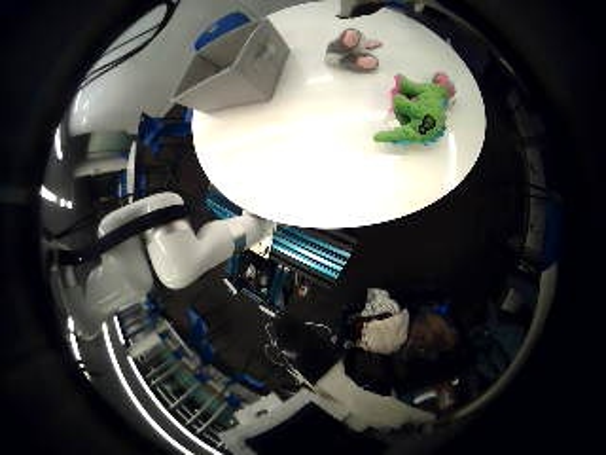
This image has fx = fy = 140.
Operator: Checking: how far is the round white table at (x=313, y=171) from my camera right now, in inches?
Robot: 12.6 inches
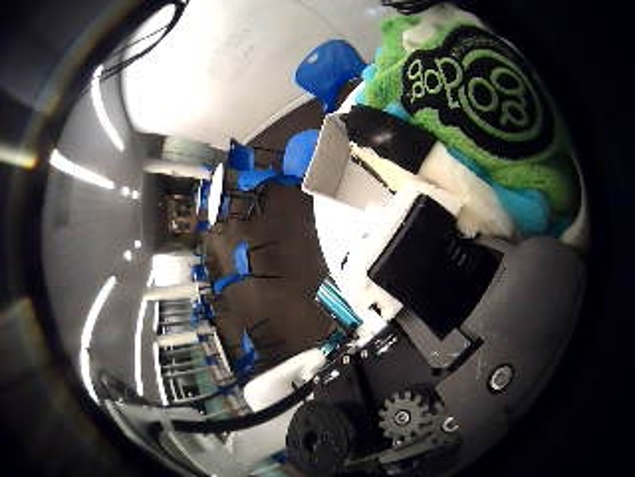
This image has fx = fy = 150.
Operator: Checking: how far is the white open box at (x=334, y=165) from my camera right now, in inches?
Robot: 16.9 inches
